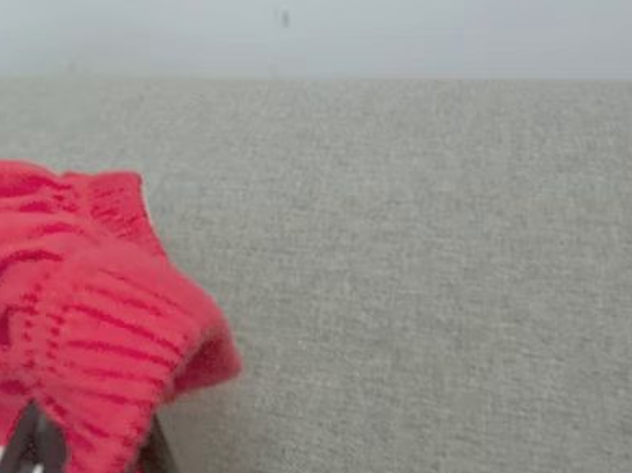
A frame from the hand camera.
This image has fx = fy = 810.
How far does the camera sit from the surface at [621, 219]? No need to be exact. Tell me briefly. Somewhere near 27 cm.
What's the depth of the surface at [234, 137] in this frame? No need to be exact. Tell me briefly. It's 31 cm away.
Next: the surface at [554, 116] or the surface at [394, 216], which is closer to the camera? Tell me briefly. The surface at [394, 216] is closer.
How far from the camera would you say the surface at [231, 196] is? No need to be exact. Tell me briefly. About 27 cm from the camera.
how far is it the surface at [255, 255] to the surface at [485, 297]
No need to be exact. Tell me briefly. Best guess: 6 cm.
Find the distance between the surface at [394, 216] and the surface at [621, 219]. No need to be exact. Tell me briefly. Roughly 6 cm.
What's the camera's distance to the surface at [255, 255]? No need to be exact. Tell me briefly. Roughly 25 cm.
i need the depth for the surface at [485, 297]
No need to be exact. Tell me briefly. Roughly 24 cm from the viewpoint.
